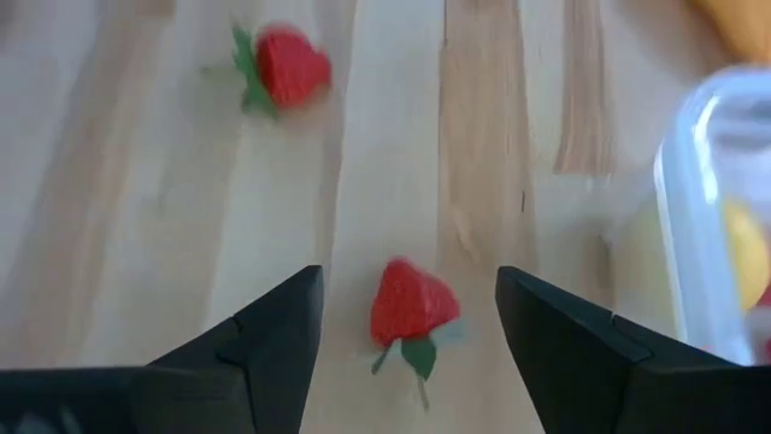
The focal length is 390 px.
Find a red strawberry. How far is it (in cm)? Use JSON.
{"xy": [293, 65], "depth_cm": 18.0}
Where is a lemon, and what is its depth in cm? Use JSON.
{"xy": [748, 245], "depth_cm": 13.6}
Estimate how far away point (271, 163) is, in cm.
18.1
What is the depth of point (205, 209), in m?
0.172
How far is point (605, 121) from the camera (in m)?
0.200
